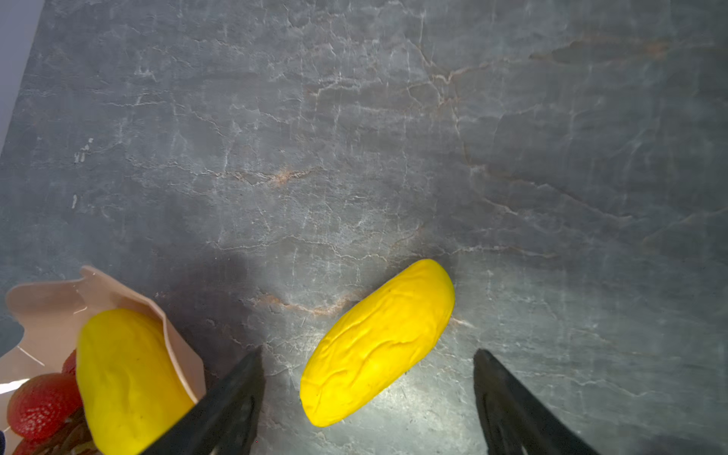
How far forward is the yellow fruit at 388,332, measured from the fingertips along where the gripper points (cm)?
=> 4.5
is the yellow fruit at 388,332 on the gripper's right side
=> Yep.
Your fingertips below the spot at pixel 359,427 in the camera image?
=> Nope.
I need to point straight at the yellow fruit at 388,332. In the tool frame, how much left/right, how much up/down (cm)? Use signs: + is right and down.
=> 1.3, 3.6
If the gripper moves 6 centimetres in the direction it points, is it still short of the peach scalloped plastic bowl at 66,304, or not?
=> Yep.
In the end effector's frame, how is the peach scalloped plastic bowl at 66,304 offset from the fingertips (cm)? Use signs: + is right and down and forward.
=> -26.0, 7.4, 10.8
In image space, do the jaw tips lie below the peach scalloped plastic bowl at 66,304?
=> Yep.
